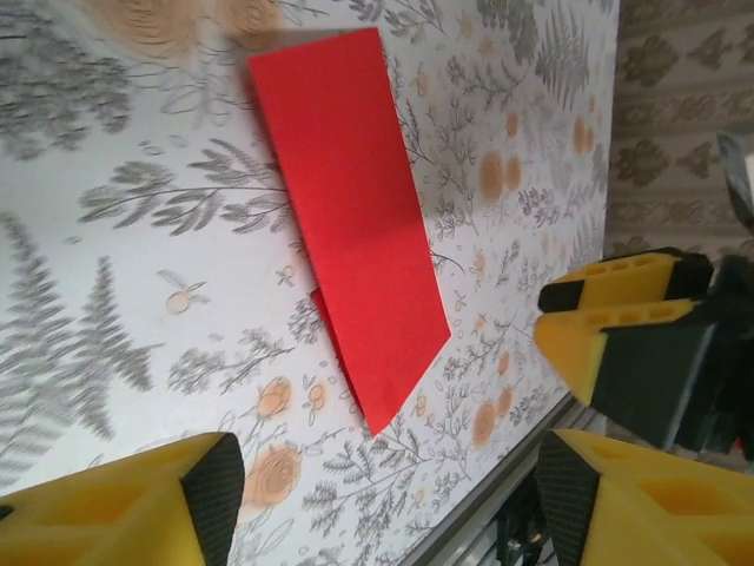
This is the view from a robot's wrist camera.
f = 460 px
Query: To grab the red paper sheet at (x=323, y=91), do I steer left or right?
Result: In this image, the red paper sheet at (x=323, y=91) sits on the gripper's left.
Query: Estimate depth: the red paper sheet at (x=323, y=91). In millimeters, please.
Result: The depth of the red paper sheet at (x=323, y=91) is 207 mm.
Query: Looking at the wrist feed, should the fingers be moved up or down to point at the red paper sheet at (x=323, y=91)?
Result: In the gripper's camera frame, the direction toward the red paper sheet at (x=323, y=91) is up.
